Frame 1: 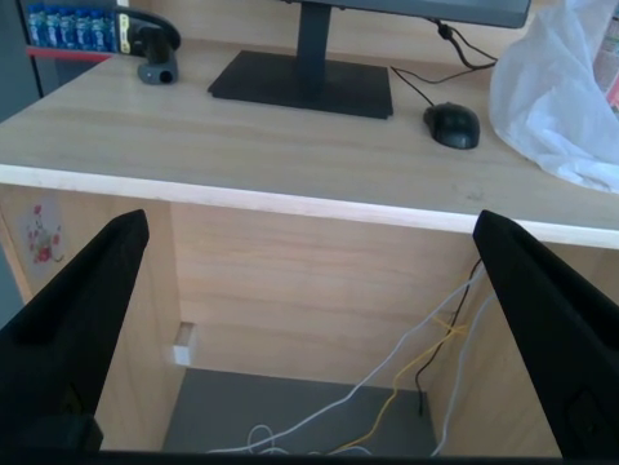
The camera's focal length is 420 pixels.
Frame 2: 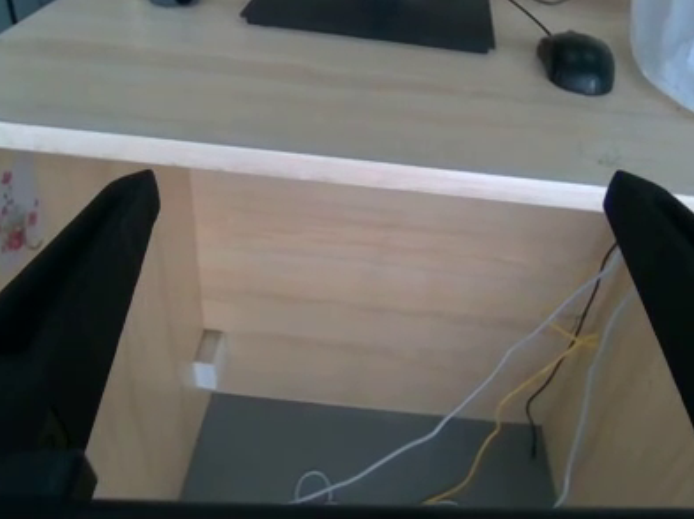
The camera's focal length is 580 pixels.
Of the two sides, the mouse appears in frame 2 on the right.
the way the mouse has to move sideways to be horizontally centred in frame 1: left.
